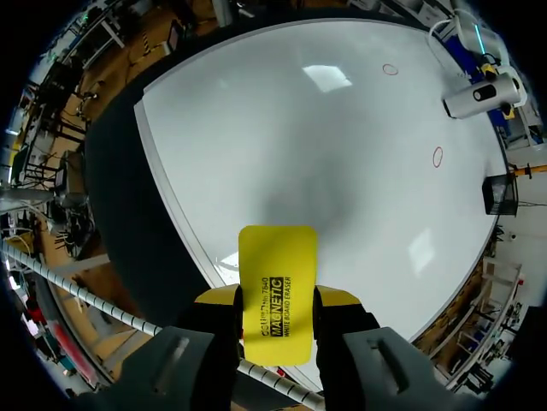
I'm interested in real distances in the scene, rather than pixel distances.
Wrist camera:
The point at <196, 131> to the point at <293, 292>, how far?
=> 18.9cm
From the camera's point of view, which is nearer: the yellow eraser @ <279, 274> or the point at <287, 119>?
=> the yellow eraser @ <279, 274>
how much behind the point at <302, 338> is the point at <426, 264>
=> 9.4cm
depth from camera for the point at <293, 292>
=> 9.5cm
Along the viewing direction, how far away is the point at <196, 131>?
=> 17.7cm
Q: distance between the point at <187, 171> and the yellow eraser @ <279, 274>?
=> 15.0cm
